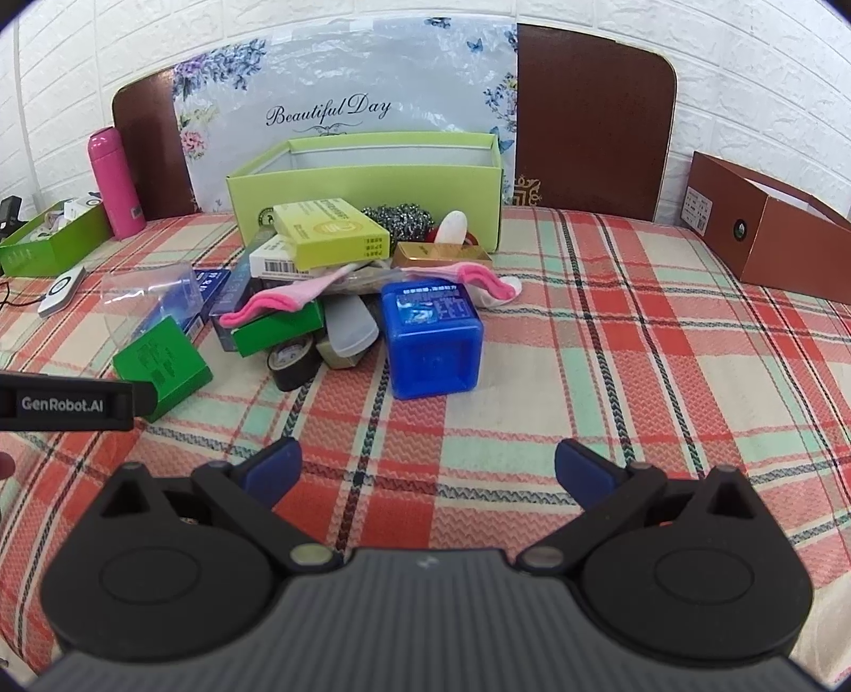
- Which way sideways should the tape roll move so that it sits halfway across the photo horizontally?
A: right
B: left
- A
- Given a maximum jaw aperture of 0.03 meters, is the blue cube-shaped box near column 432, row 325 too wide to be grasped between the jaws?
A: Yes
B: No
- A
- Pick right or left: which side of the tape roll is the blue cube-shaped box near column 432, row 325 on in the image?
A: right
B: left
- A
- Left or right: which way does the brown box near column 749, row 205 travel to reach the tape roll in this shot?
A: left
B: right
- A
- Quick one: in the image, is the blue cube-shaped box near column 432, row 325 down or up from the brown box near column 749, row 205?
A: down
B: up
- A
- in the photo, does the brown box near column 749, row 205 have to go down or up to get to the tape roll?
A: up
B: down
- B
